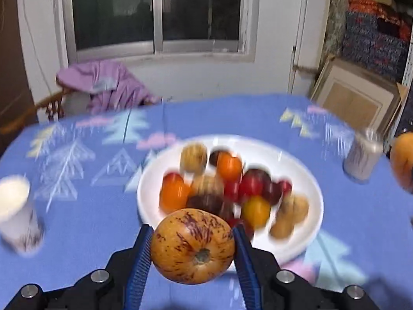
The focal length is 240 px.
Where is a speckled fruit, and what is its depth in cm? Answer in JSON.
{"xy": [192, 246], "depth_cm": 10.0}
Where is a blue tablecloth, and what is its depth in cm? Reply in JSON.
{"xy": [85, 223], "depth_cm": 30.7}
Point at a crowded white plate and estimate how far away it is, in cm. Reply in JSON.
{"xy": [306, 184], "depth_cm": 33.6}
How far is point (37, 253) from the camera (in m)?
0.258
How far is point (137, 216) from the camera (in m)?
0.321
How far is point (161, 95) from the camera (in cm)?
139.7
